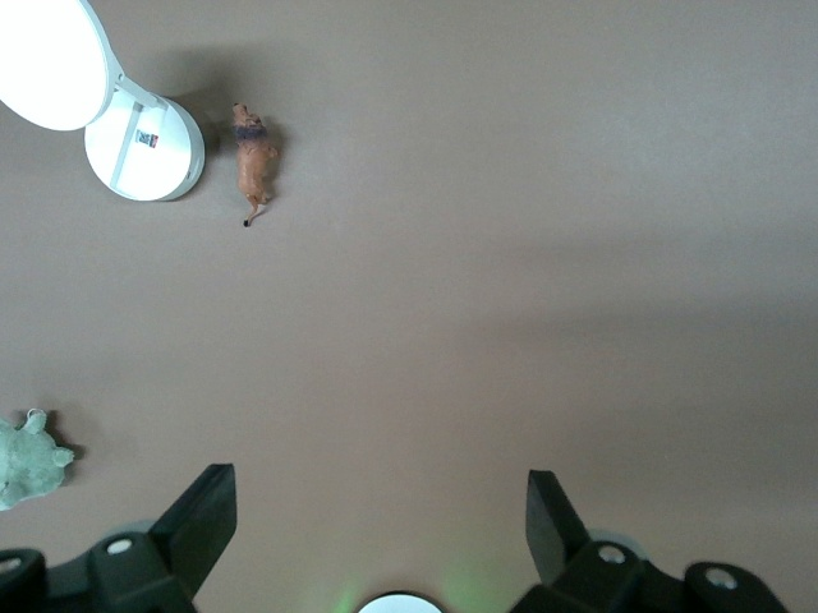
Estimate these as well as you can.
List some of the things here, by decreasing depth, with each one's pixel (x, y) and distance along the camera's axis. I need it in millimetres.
1. green plush toy: [32, 465]; 613 mm
2. white round object: [139, 152]; 543 mm
3. brown toy animal: [254, 147]; 511 mm
4. white desk lamp: [60, 70]; 359 mm
5. white round object: [59, 68]; 357 mm

